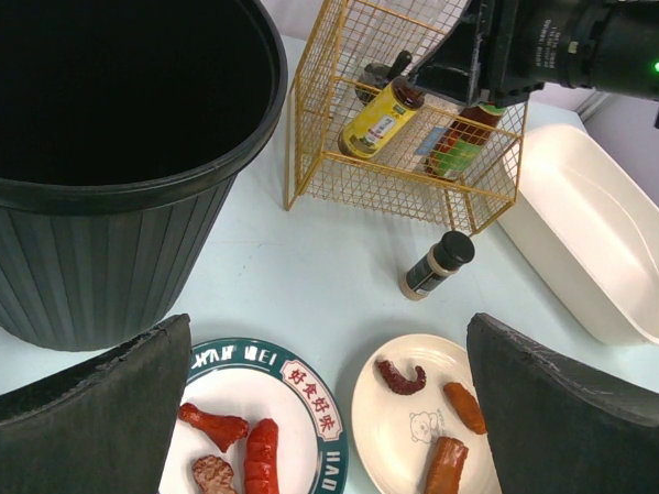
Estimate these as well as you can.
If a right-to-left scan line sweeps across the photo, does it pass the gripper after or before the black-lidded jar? after
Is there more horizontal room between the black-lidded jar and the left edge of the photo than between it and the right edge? yes
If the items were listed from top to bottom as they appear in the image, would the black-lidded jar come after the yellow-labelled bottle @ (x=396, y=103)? yes
